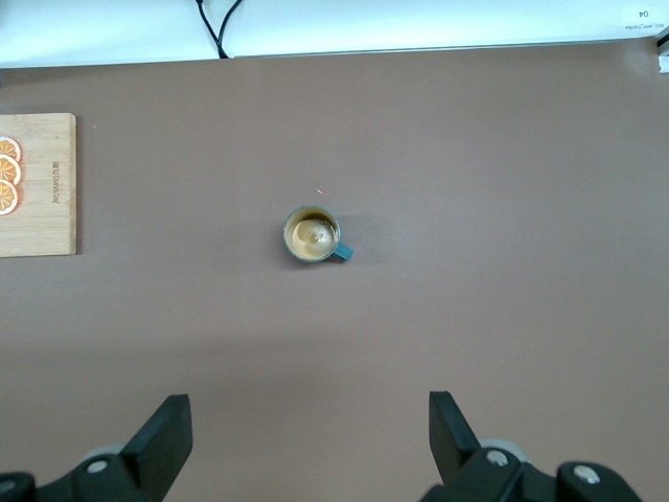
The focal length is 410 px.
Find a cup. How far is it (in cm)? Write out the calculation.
Position in the image: (312, 232)
Opposite edges: (283, 235), (339, 231)
Apparent size = sqrt((339 - 283)**2 + (235 - 231)**2) = 56 px
Physical size ~ 9.0 cm
Distance from the camera = focal length * physical size / apparent size = 410 * 9.0 / 56 = 65.9 cm
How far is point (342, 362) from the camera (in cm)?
66.4
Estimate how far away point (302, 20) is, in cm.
68.6
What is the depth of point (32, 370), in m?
0.665
